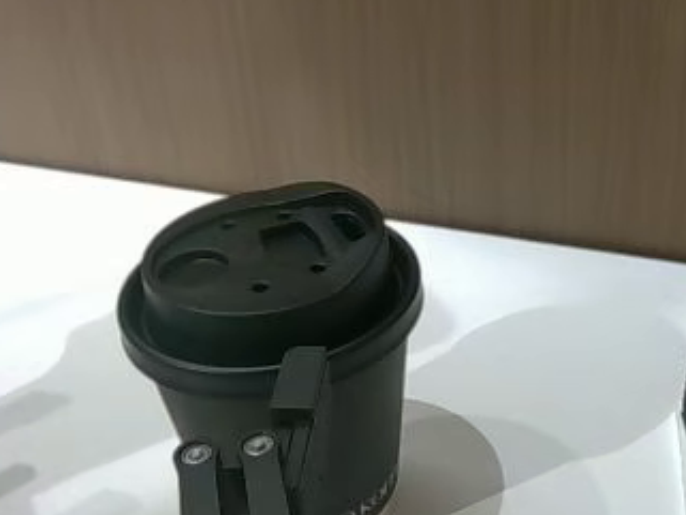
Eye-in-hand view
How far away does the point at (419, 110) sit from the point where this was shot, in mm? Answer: 436 mm from the camera.
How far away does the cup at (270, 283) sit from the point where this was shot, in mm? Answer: 235 mm from the camera.
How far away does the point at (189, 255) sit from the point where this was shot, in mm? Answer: 253 mm from the camera.
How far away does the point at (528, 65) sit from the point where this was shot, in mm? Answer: 398 mm from the camera.
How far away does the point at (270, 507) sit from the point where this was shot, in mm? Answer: 146 mm from the camera.
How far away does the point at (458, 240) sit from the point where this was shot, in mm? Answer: 452 mm from the camera.
